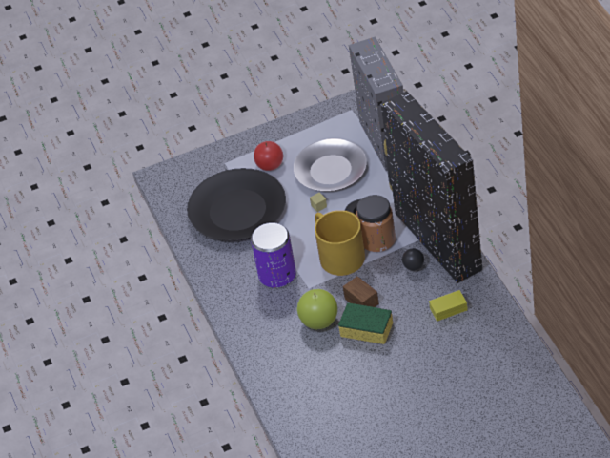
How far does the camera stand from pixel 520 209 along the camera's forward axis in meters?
5.311

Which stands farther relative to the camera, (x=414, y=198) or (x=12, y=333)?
(x=12, y=333)

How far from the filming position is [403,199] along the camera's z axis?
13.008 ft

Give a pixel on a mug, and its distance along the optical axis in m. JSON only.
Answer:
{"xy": [339, 242], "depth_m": 3.891}

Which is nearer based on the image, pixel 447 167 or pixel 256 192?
pixel 447 167

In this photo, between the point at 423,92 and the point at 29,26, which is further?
the point at 29,26

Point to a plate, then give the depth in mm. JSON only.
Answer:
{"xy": [330, 164], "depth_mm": 4160}

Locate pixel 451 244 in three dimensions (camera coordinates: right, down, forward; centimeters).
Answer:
(27.2, 2.9, 383.6)

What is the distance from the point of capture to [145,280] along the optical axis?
5.302m

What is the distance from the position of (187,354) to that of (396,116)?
1480 millimetres

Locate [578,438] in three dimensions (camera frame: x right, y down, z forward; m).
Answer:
(0.478, 0.366, 3.621)

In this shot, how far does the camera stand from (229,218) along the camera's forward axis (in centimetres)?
409.0

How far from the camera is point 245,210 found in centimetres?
410.1

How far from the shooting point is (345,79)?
573.2cm

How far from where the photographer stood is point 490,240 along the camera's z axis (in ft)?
17.219

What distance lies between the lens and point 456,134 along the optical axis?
5530mm

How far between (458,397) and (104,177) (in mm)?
2082

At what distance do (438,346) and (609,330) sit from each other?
851 millimetres

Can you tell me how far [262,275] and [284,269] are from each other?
0.151 feet
